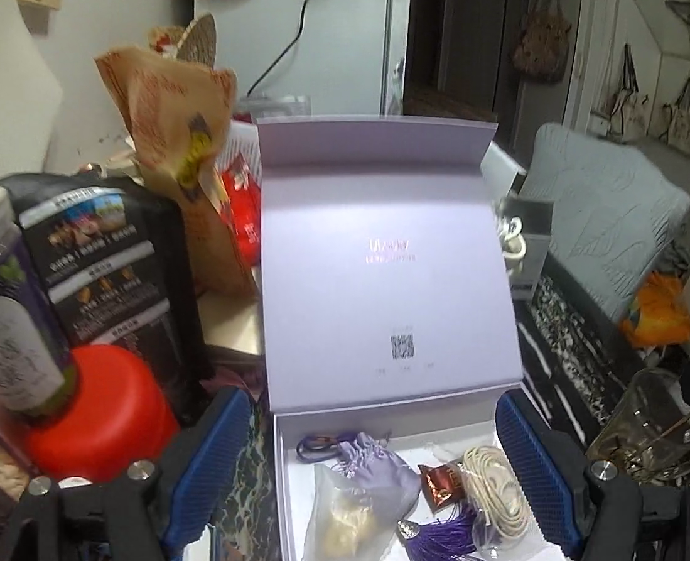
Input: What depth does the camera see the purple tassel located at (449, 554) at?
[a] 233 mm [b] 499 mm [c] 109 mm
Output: a
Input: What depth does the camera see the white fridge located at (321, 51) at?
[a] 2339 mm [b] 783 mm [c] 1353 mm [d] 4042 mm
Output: b
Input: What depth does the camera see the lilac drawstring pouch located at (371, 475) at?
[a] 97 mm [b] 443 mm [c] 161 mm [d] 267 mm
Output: d
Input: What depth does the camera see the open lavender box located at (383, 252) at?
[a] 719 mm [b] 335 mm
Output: b
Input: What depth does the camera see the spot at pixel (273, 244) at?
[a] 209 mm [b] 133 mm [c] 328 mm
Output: c
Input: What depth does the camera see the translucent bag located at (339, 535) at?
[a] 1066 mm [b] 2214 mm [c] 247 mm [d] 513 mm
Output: c
